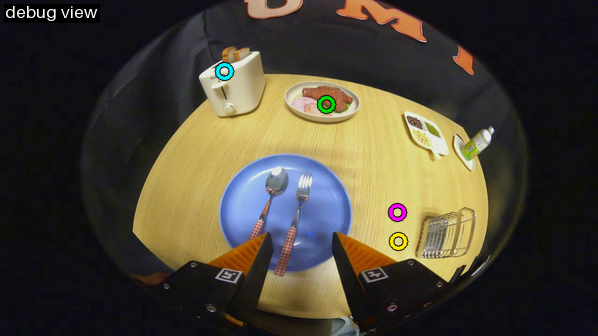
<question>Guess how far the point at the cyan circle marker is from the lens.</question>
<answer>about 21 cm</answer>
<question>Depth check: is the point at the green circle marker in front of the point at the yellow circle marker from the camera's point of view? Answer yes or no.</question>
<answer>no</answer>
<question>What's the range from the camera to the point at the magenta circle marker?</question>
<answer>about 23 cm</answer>
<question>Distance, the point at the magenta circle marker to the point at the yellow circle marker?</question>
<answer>about 6 cm</answer>
